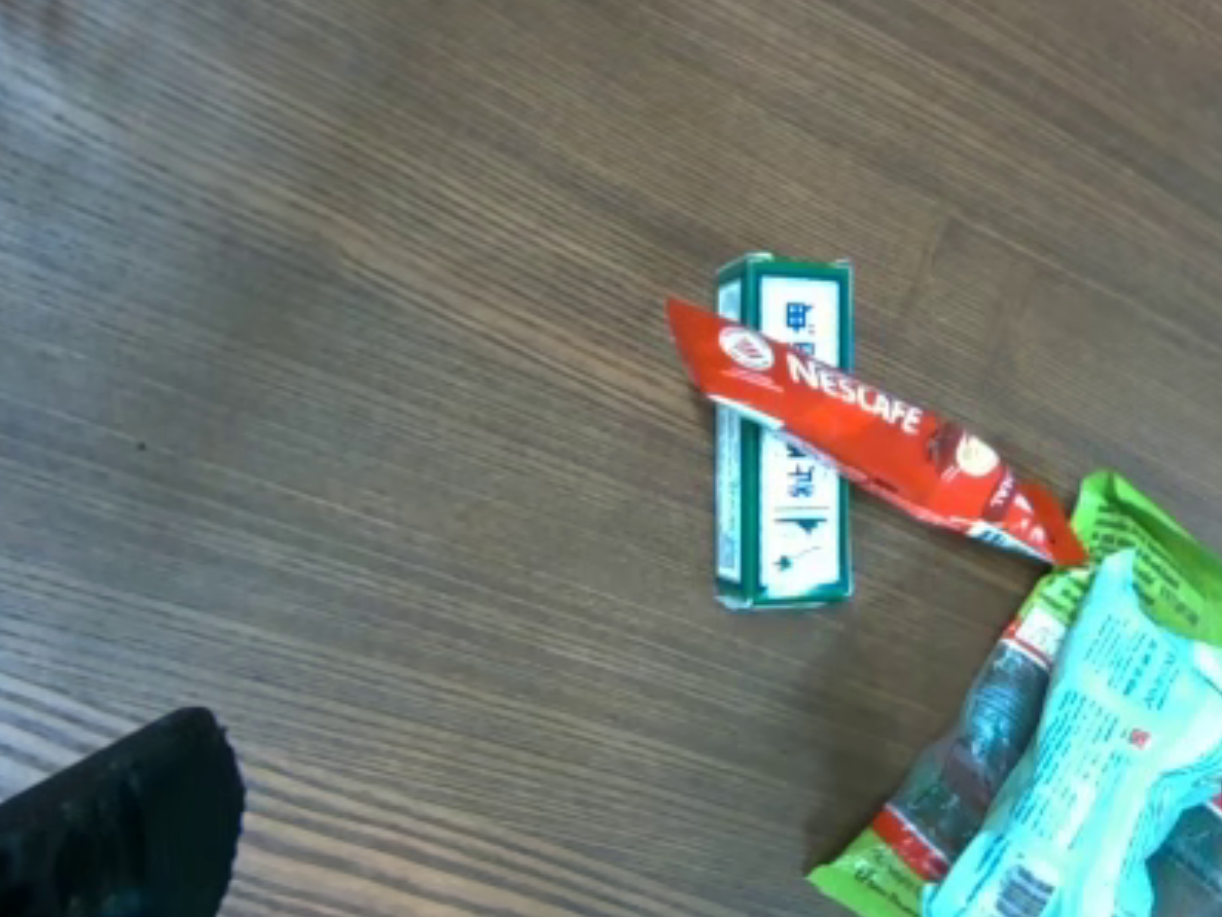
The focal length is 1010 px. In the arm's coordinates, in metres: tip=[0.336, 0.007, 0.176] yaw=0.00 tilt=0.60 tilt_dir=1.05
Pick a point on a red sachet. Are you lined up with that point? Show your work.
Red sachet: pixel (893, 446)
Going straight down, the gripper lands at: (511, 565)
Error right in the picture ≈ 0.101 m
Error up in the picture ≈ 0.034 m
Picture right, in the arm's axes = (cos(yaw), sin(yaw)) = (cos(0.00), sin(0.00)) = (1.000, 0.000)
Picture up, in the arm's axes = (-sin(yaw), cos(yaw)) = (0.000, 1.000)
Move = error right × picture right + error up × picture up = 0.101 × (1.000, 0.000) + 0.034 × (0.000, 1.000) = (0.101, 0.034) m
Goal = tip + move = (0.336, 0.007) + (0.101, 0.034) = (0.437, 0.041) m
Length of the move = √(0.101² + 0.034²) = 0.107 m
Lined up (within 0.02 m)? 0.107 ≥ 0.02, so no
